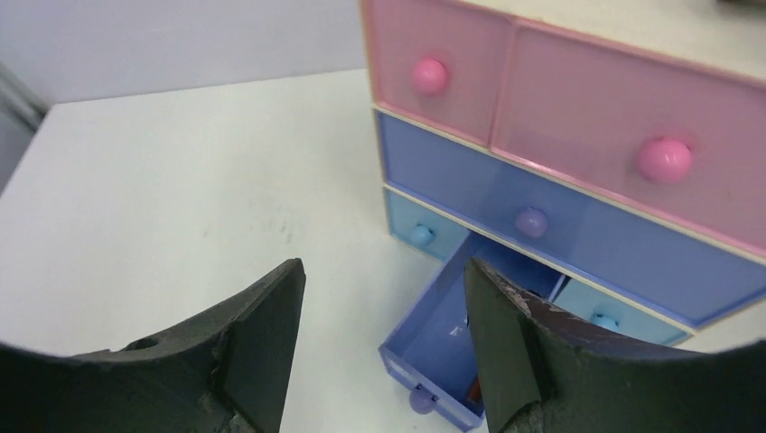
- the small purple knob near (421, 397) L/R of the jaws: right
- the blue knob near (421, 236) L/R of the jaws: right
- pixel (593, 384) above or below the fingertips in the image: below
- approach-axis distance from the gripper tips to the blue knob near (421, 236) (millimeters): 116
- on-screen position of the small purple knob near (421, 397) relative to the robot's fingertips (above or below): below
